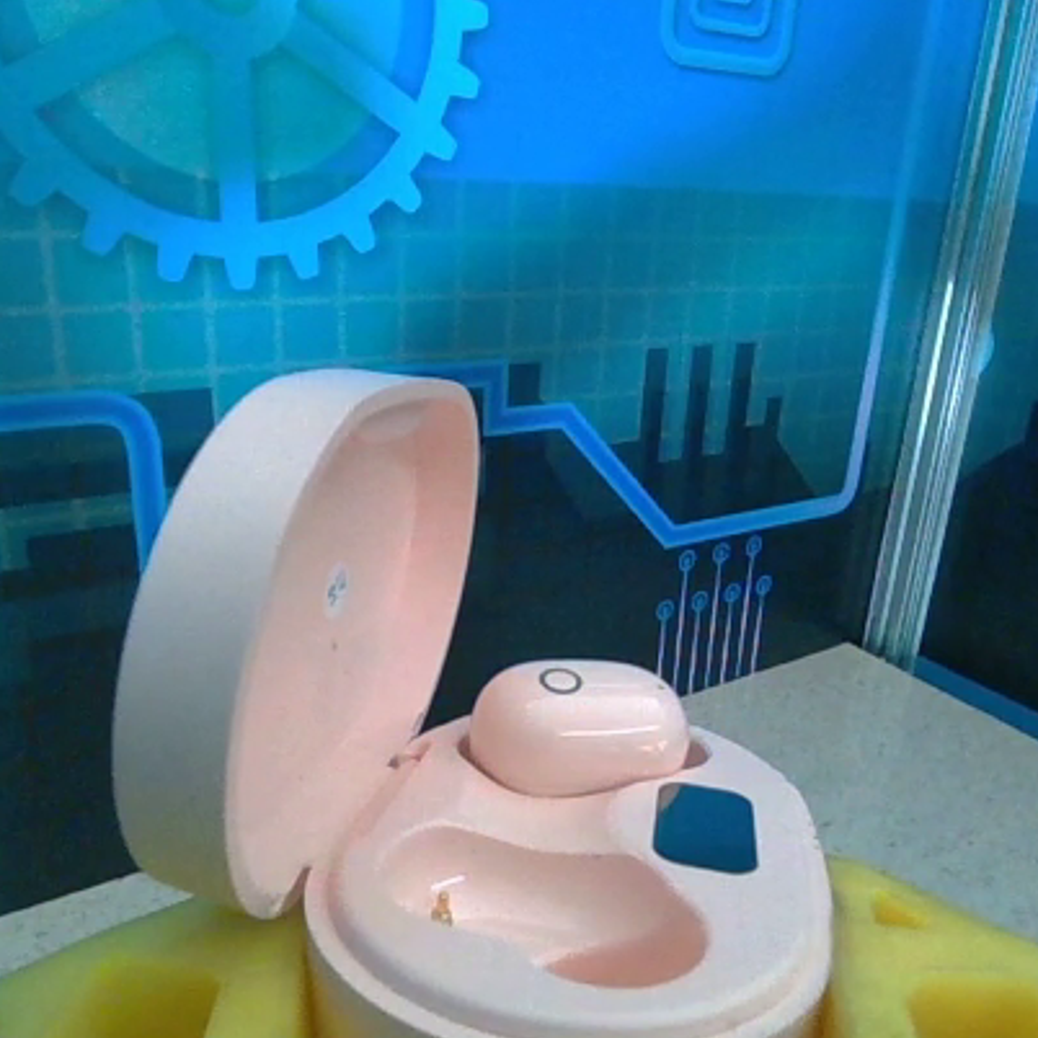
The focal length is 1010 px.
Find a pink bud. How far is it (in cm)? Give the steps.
Location: (579, 716)
Edges: (468, 729), (688, 729)
Apparent size = 688 - 468 = 220 px
Real size: about 2.0 cm
Distance from the camera = focal length * real size / apparent size = 1010 * 2.0 / 220 = 9.2 cm
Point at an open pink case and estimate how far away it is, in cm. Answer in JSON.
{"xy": [579, 1013], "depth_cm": 6.0}
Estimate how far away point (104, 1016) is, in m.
0.066
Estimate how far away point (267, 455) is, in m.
0.065
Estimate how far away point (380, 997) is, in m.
0.063
